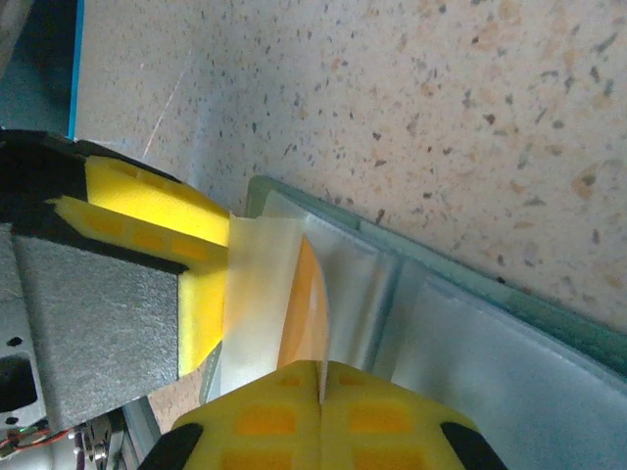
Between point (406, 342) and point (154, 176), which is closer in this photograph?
point (406, 342)

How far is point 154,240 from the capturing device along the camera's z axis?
104mm

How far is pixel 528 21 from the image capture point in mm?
75

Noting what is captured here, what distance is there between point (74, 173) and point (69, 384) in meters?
0.07

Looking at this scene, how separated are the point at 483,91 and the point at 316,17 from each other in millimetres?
67

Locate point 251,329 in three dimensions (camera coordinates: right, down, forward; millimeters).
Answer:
(-21, 29, 124)

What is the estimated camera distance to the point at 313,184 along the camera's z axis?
124 millimetres

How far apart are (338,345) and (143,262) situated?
57 mm

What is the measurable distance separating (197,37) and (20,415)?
0.571 feet

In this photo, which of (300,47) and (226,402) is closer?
(226,402)

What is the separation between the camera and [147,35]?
248 millimetres

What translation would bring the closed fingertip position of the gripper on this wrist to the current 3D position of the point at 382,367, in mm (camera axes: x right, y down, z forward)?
(16, -2, 5)

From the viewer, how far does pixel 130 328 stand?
0.318ft

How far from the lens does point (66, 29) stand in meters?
0.49

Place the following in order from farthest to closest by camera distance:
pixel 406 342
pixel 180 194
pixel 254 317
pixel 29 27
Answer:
pixel 29 27, pixel 180 194, pixel 254 317, pixel 406 342

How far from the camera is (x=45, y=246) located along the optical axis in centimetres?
8.2

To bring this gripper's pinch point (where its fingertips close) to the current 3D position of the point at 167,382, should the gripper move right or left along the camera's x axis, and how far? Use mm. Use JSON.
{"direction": "left", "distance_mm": 43}

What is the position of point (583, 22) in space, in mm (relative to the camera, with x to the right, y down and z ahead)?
(48, -39, 68)

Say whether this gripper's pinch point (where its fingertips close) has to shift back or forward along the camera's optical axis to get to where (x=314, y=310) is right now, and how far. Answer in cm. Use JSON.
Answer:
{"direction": "forward", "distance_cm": 1.9}

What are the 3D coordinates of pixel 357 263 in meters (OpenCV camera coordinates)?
(0.012, 0.007, 0.105)

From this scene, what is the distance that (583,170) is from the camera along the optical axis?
0.07 m

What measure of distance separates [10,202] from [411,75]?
102mm

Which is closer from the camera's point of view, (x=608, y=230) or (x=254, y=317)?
(x=608, y=230)

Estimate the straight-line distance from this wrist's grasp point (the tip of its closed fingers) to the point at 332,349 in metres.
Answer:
0.02

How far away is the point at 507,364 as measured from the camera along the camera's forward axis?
74 mm

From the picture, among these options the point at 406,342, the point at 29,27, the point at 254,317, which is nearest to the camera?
the point at 406,342

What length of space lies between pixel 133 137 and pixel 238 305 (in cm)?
20.7
